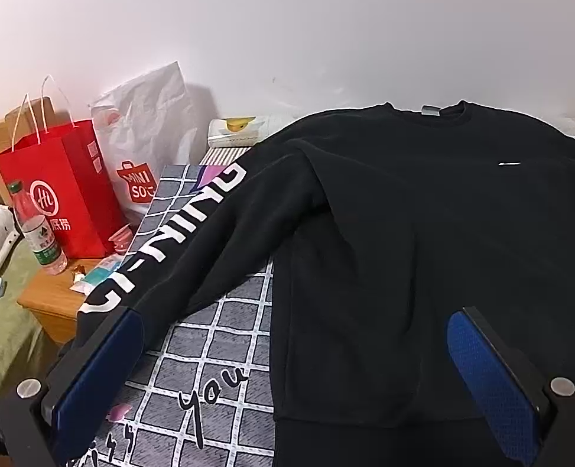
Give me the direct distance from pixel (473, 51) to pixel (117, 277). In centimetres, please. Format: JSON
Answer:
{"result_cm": 71.0}
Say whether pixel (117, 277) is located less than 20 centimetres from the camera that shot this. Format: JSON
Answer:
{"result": false}
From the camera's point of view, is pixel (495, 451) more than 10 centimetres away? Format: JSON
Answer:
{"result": true}
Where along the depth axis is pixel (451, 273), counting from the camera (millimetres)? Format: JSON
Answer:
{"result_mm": 341}
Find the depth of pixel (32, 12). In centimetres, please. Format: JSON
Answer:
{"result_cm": 59.8}
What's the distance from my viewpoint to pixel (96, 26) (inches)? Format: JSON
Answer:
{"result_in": 24.6}
